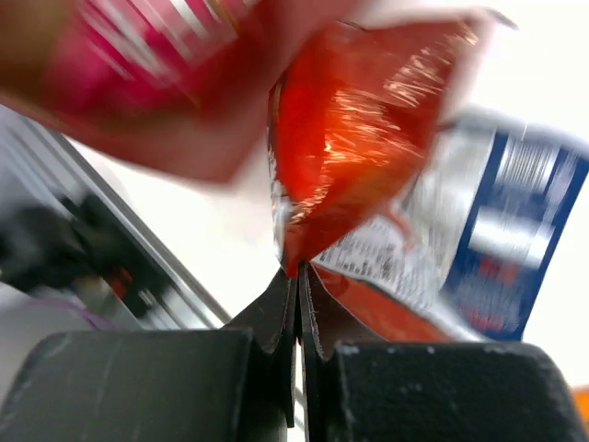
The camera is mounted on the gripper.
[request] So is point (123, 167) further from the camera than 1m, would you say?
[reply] no
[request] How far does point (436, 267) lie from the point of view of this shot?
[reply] around 0.343m
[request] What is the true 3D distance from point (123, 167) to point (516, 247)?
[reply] around 0.481m
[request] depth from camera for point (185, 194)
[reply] around 0.457m
